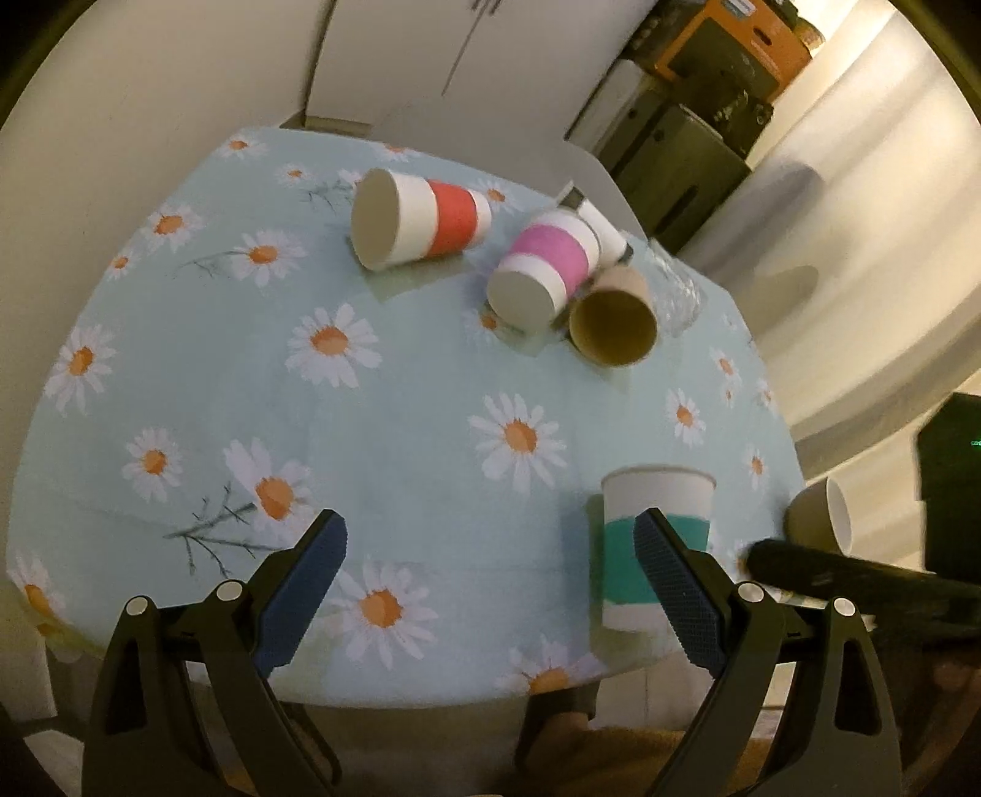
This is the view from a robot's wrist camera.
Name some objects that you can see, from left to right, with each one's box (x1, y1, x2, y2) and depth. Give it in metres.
1. white cup with red band: [351, 169, 492, 270]; 0.210 m
2. white chair: [368, 99, 645, 239]; 0.552 m
3. white cup with pink band: [487, 208, 600, 334]; 0.248 m
4. brown paper cup: [569, 265, 657, 367]; 0.298 m
5. white cup with green band: [601, 465, 716, 631]; 0.175 m

